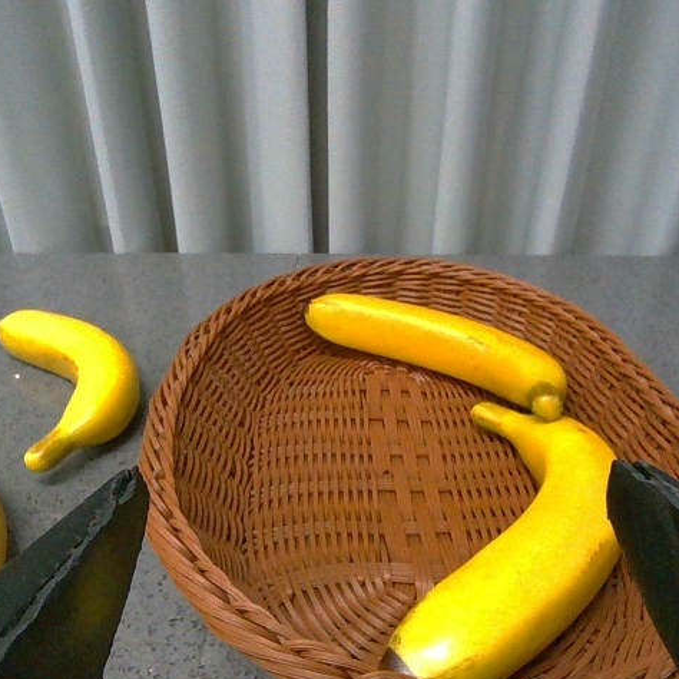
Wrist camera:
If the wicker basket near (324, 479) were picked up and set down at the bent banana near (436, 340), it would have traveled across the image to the right.
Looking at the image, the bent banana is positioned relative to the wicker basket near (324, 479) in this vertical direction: up.
